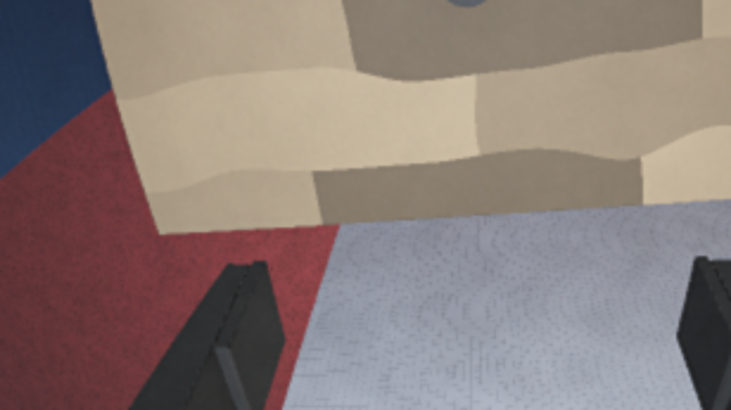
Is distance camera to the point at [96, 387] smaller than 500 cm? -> Yep.
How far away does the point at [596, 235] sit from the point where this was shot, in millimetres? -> 843 mm.
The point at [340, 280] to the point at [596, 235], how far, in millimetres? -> 361 mm.
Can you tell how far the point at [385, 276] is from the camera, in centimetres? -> 84.8 cm.
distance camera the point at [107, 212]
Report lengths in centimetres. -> 156.4 cm.
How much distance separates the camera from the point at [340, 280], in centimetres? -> 85.6 cm.
